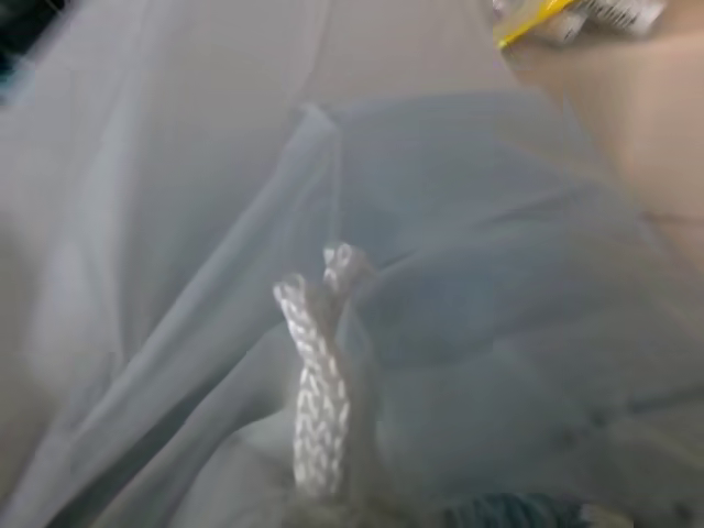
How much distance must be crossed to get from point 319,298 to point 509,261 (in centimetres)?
6.1

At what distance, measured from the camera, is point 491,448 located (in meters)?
0.09

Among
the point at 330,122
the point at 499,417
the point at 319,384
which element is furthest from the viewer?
the point at 330,122

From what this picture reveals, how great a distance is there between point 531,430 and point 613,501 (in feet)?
0.06

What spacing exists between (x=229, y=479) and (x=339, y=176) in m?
0.10

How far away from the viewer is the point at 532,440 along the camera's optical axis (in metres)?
0.09

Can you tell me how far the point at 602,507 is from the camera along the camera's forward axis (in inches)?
3.10

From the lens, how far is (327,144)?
0.15 m

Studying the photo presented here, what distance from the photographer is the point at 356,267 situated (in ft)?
0.28

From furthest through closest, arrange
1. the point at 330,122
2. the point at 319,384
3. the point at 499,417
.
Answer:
the point at 330,122 → the point at 499,417 → the point at 319,384

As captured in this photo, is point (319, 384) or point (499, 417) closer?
point (319, 384)

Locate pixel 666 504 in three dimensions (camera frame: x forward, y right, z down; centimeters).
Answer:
(8.0, 5.9, 4.5)

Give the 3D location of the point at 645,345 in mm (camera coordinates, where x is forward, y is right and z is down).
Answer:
(97, 67, 18)

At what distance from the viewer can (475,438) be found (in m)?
0.09

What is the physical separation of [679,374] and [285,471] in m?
0.08

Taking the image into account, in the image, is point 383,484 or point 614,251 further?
point 614,251

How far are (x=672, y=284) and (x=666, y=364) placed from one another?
0.02m

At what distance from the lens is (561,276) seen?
10.9cm

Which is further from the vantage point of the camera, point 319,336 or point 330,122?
point 330,122

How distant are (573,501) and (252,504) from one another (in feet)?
0.19

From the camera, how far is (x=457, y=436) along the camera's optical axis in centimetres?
8.8

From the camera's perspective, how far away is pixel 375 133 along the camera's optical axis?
15.4cm

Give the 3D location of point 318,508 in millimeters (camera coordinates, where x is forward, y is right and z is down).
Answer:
(62, -4, 35)
